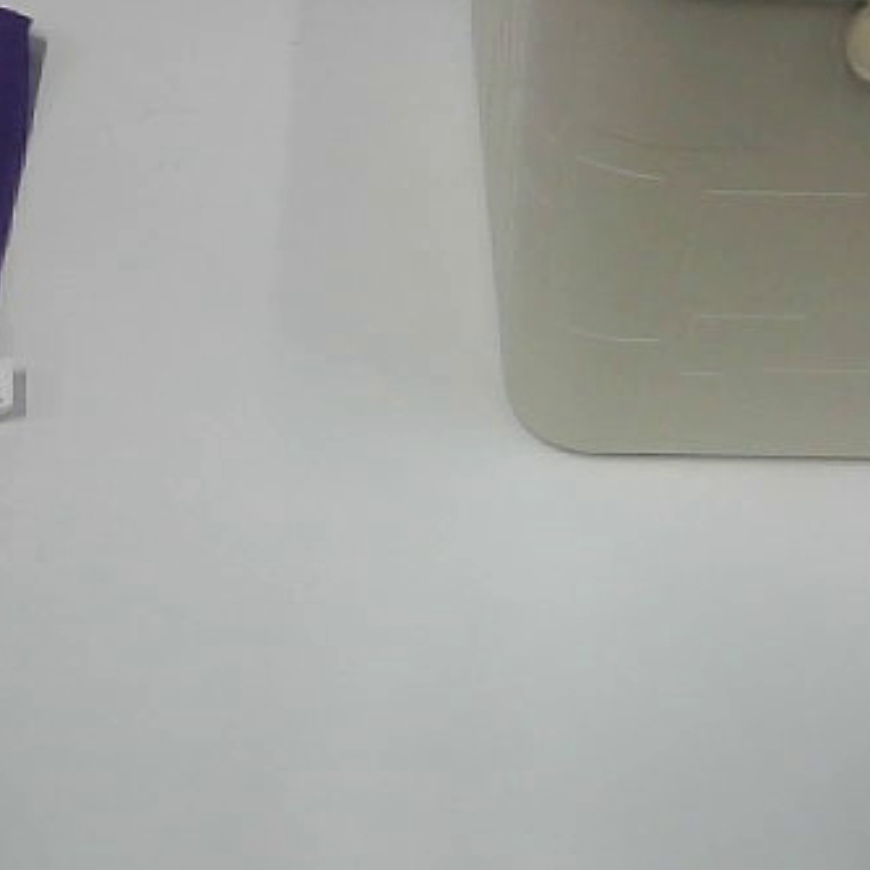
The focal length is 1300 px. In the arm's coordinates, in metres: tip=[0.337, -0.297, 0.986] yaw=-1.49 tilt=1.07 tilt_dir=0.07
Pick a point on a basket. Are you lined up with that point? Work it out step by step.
Basket: pixel (824, 212)
Going straight down, the gripper lands: below the image
Offset right in the image ≈ 0.121 m
Offset up in the image ≈ 0.233 m
Image right, in the arm's axes = (cos(yaw), sin(yaw)) = (cos(-1.49), sin(-1.49)) = (0.081, -0.997)
Image up, in the arm's axes = (-sin(yaw), cos(yaw)) = (0.997, 0.081)
Move = offset right × image right + offset up × image up = 0.121 × (0.081, -0.997) + 0.233 × (0.997, 0.081) = (0.242, -0.102) m
New position = tip + move = (0.337, -0.297) + (0.242, -0.102) = (0.579, -0.399) m
Distance to move = √(0.242² + (-0.102)²) = 0.263 m
Lined up (within 0.02 m)? 0.263 ≥ 0.02, so no
